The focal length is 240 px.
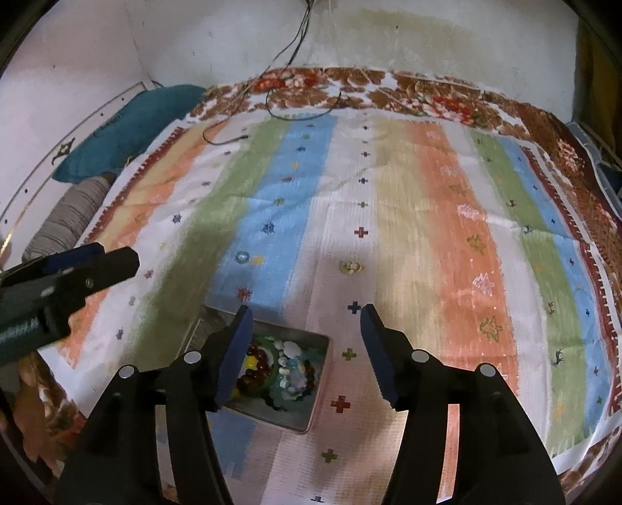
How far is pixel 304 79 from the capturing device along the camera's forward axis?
74.5 cm

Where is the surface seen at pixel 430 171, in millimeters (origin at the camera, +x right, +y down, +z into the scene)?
(236, -164, 412)

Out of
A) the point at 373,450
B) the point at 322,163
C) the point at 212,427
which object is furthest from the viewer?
the point at 322,163

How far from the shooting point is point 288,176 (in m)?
0.438

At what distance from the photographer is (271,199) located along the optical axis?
40.3cm

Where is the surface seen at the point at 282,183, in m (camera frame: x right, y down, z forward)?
(-0.052, -0.130, 0.426)

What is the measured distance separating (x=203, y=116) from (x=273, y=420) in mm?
938

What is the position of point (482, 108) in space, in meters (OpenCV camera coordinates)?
(0.590, -0.499, 0.545)

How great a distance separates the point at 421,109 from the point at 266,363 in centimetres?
77.2

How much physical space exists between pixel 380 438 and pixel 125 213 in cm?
64.6

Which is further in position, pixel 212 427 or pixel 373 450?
pixel 212 427

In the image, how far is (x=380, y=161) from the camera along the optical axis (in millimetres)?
441

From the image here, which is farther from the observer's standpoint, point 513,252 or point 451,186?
point 451,186

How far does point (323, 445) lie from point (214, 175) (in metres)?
0.515

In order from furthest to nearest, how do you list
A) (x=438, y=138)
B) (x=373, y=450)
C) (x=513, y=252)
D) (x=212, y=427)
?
1. (x=438, y=138)
2. (x=513, y=252)
3. (x=212, y=427)
4. (x=373, y=450)

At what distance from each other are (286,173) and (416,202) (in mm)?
246

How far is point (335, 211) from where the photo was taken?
14.44 inches

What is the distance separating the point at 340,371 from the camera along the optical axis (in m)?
0.233

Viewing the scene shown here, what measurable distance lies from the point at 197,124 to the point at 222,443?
0.905 meters

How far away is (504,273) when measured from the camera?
0.272m

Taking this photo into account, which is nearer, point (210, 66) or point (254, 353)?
point (254, 353)

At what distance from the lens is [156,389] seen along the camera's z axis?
5.5 centimetres

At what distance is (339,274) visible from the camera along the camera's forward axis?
303 millimetres
